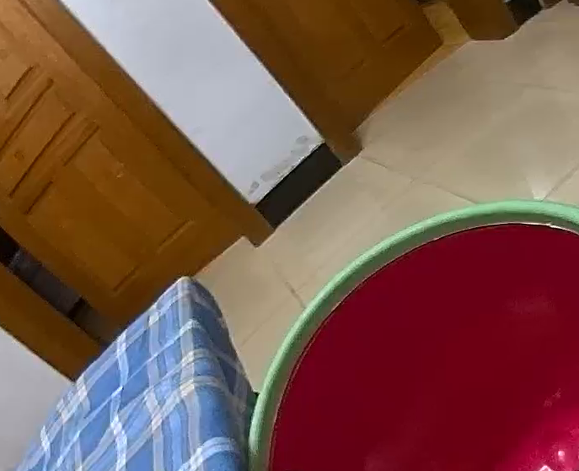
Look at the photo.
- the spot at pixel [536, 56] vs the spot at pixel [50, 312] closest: The spot at pixel [536, 56].
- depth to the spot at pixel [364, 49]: 2.22 metres.
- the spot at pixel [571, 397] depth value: 0.34 metres.
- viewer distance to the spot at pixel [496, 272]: 0.29 metres.
